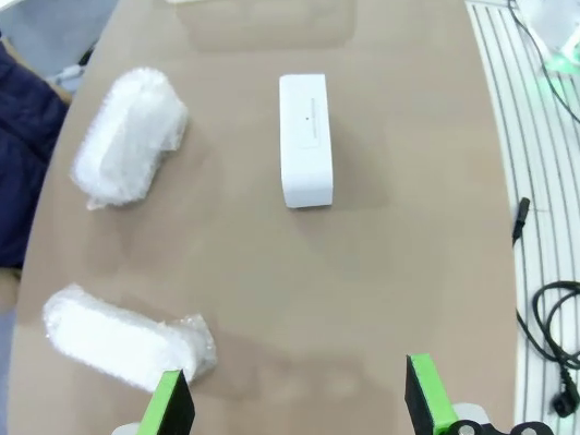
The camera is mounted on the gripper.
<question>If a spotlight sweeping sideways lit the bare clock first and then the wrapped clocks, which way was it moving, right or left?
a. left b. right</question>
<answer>a. left</answer>
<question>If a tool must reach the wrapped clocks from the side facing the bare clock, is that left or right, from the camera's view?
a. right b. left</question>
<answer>a. right</answer>
